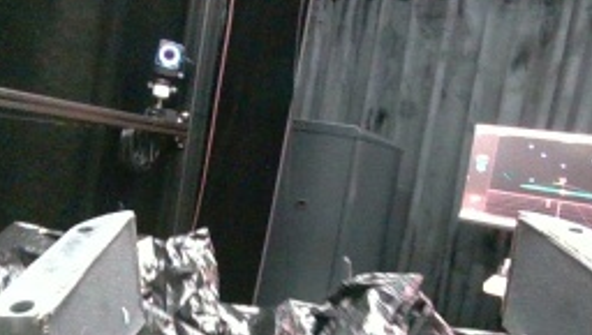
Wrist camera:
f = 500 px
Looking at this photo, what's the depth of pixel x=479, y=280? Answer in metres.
2.014 m
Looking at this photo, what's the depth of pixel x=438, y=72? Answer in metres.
2.185 m
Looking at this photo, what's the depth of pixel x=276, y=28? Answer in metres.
1.570 m
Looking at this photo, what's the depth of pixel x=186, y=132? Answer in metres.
1.608 m
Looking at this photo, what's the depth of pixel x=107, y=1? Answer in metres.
1.387 m
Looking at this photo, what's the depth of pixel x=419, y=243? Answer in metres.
2.150 m
